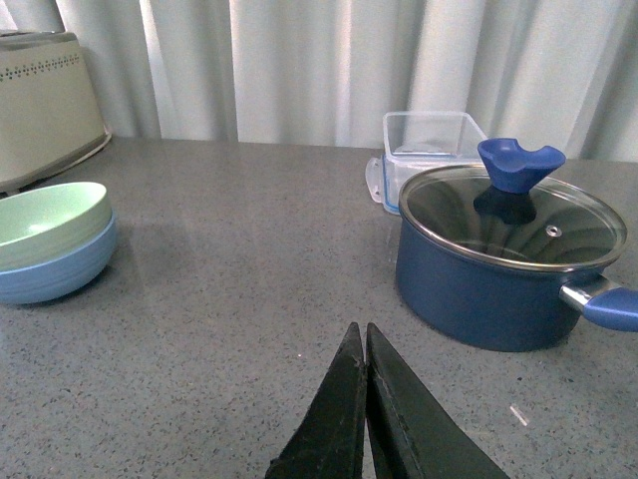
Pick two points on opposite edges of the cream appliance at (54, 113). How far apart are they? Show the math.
Physical size ≈ 21.2 cm
Opposite edges: (54, 33), (54, 174)
Size in pixels = 174 − 33 = 141 px
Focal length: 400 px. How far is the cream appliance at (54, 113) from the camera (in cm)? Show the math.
Distance = focal length × physical size ÷ size in pixels = 400 × 21.2 ÷ 141 = 60.1 cm
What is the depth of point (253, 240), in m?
0.451
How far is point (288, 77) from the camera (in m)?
0.676
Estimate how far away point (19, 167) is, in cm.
54.6
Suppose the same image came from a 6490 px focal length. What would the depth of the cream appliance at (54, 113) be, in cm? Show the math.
Distance = focal length × physical size ÷ size in pixels = 6490 × 21.2 ÷ 141 = 975.8 cm
